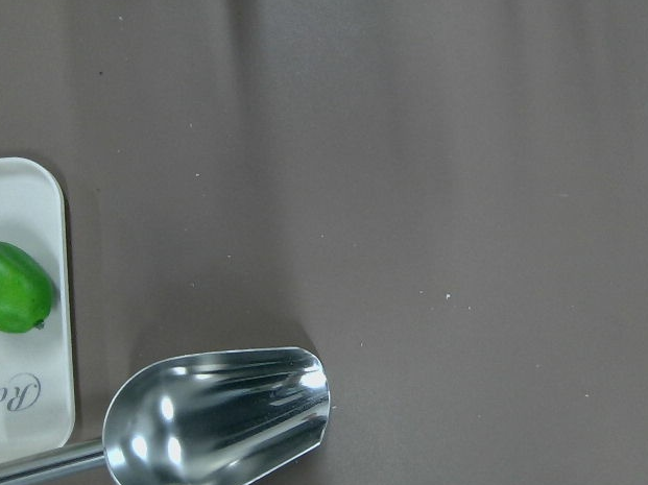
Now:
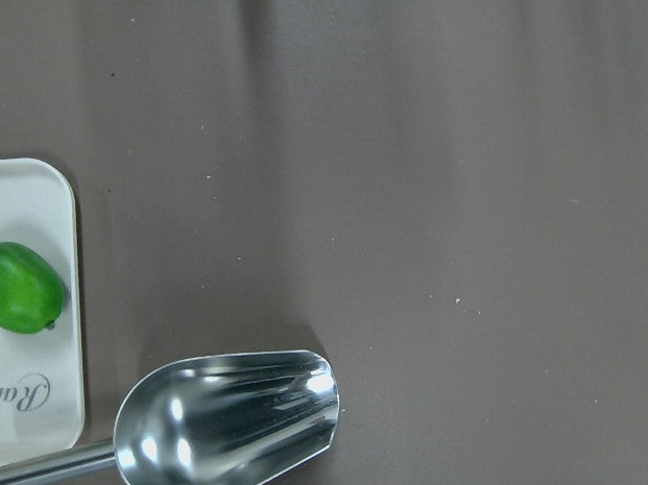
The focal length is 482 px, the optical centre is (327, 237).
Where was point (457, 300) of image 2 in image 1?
[448, 296]
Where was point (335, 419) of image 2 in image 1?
[326, 416]
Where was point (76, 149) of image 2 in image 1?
[65, 148]
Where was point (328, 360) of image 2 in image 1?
[318, 357]
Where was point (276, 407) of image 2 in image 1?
[270, 403]
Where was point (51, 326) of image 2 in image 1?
[40, 326]
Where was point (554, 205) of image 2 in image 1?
[543, 200]
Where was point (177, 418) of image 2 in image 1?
[168, 416]
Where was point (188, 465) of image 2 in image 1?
[178, 463]
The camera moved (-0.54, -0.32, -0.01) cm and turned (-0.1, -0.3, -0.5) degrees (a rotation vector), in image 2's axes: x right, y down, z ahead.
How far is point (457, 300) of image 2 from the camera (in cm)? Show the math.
Same point in image 1: (448, 296)
Lens distortion: small
With the camera's turn undone = (448, 296) rotated by (0.1, 0.3, 0.5) degrees = (450, 296)
Parallax in x = 450 - 457 = -7 px, too small to triangulate
Estimated depth ≈ 34.8 cm
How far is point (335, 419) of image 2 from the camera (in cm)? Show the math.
Same point in image 1: (326, 416)
Lens distortion: small
With the camera's turn undone = (326, 416) rotated by (0.1, 0.3, 0.5) degrees = (327, 415)
Parallax in x = 327 - 335 = -8 px, too small to triangulate
Estimated depth ≈ 34.1 cm
